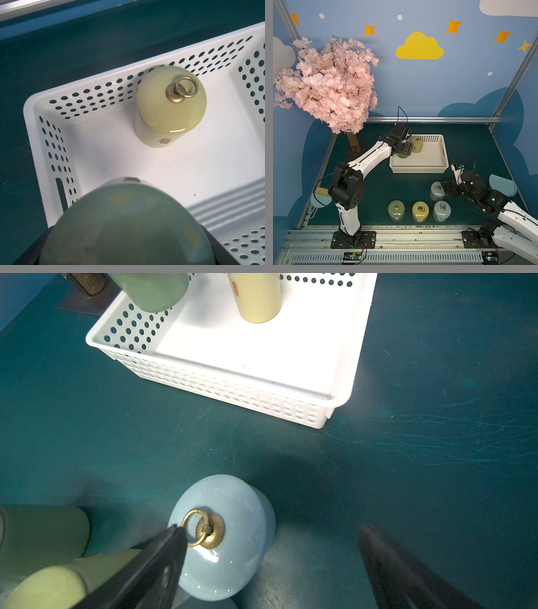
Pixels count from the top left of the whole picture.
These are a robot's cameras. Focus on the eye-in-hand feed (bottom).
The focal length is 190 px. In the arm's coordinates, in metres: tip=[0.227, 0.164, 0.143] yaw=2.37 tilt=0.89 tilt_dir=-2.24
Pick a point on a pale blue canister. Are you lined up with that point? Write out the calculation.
Pale blue canister: at (233, 535)
Going straight down, the gripper lands at: (283, 532)
Offset right in the picture ≈ -0.033 m
Offset up in the picture ≈ 0.000 m
Picture right, in the arm's axes = (cos(yaw), sin(yaw)) = (cos(2.37), sin(2.37)) = (-0.717, 0.697)
Picture up, in the arm's axes = (-sin(yaw), cos(yaw)) = (-0.697, -0.717)
Move = offset right · picture right + offset up · picture up = -0.033 · (-0.717, 0.697) + 0.000 · (-0.697, -0.717) = (0.024, -0.023) m
Goal = tip + move = (0.227, 0.164) + (0.024, -0.023) = (0.251, 0.141) m
Distance to move = √(0.024² + (-0.023)²) = 0.033 m
Lined up (within 0.02 m)? 0.033 ≥ 0.02, so no
